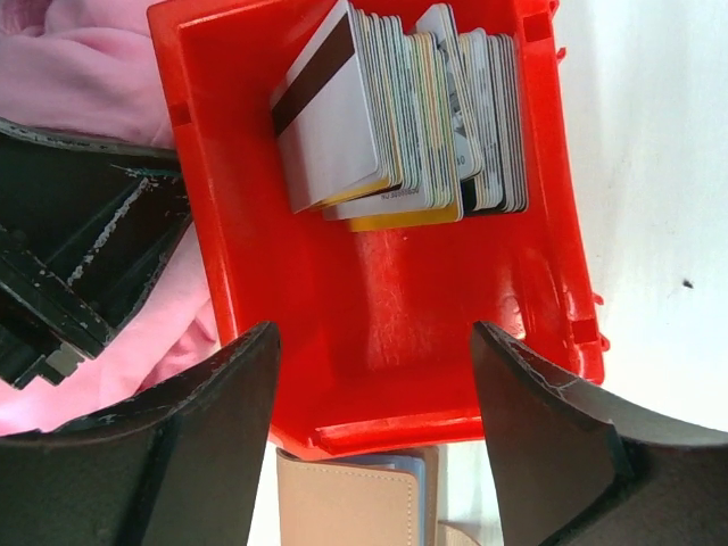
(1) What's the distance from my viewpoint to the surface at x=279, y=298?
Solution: 20.2 centimeters.
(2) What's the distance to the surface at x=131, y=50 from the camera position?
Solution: 18.0 centimeters.
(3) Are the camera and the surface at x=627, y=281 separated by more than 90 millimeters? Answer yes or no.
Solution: Yes.
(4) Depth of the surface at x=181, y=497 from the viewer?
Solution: 7.7 centimeters.
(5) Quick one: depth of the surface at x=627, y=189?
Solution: 20.8 centimeters.
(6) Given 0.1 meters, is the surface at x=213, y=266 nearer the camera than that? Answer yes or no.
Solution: No.
